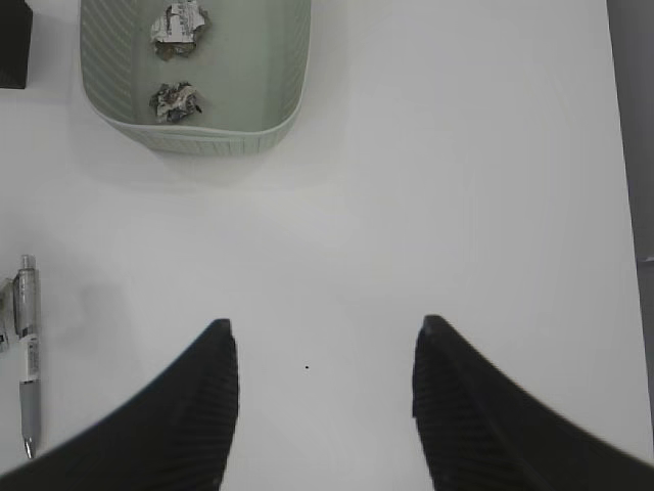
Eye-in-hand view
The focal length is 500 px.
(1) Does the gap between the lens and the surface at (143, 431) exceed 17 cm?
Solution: No.
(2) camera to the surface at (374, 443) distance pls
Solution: About 40.9 cm.
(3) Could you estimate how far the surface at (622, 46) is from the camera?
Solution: Depth: 58.1 cm.
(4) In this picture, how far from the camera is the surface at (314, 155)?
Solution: The depth is 44.0 cm.
